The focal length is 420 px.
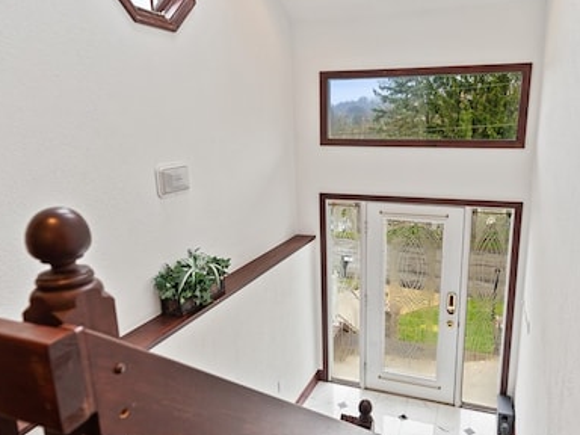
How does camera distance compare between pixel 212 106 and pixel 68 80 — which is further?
pixel 212 106

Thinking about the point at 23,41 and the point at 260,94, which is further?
the point at 260,94

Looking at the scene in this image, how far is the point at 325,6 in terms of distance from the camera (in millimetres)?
3293

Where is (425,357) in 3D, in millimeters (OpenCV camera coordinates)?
(1304, 1334, 3876)

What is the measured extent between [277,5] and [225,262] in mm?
2085

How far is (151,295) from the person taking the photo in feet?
7.86

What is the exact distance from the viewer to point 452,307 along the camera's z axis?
11.9ft

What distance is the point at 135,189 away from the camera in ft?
7.38

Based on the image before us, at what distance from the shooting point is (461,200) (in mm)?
3278

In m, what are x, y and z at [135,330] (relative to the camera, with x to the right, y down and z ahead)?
(-0.77, 0.58, 2.32)

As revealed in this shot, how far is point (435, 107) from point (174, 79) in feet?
6.52

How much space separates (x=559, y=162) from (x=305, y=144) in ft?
7.56

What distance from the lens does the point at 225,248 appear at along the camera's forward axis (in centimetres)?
297

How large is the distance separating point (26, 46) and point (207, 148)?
1131mm

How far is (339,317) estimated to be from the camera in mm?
4167

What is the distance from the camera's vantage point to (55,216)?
1.59ft

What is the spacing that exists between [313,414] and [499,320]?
3.05m

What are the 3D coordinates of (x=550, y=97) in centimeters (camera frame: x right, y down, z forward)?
(151, -70, 223)

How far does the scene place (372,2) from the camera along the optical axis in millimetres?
3116

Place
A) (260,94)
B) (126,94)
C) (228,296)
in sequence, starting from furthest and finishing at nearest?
1. (260,94)
2. (228,296)
3. (126,94)

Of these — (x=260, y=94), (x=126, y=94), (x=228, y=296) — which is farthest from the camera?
(x=260, y=94)

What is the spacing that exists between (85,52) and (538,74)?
283 cm
